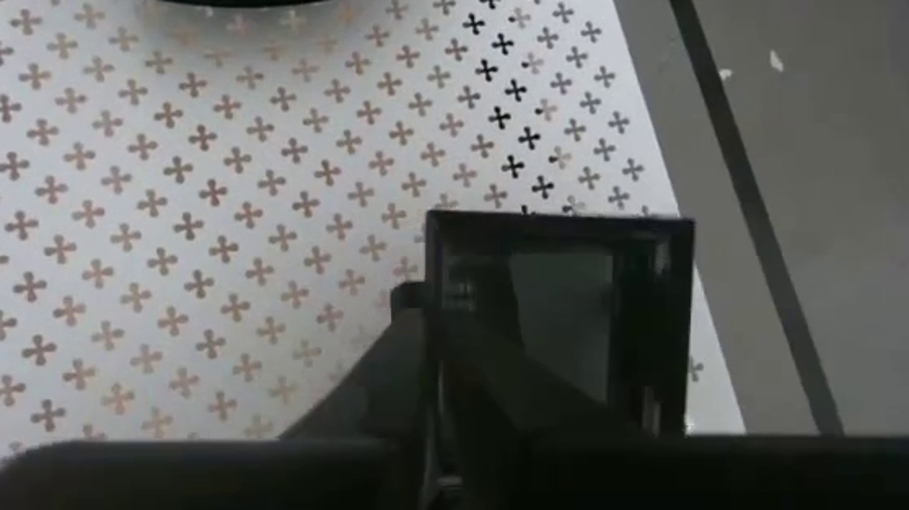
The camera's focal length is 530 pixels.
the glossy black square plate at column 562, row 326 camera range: 11cm
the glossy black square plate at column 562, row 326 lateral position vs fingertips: 3cm to the right
